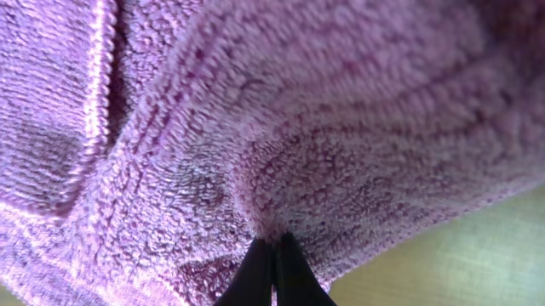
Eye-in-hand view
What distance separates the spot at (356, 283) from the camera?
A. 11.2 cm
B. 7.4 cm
A
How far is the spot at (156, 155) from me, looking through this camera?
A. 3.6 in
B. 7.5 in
A
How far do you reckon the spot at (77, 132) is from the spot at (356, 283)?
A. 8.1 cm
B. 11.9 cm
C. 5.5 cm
B
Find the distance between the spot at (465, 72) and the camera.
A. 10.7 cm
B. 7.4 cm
B
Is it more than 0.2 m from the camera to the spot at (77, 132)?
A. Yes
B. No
B
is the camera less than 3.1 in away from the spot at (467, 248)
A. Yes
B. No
B
